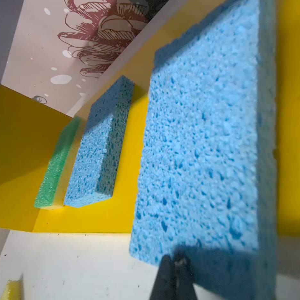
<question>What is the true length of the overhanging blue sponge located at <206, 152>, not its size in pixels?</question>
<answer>It measures roughly 4.8 inches.</answer>
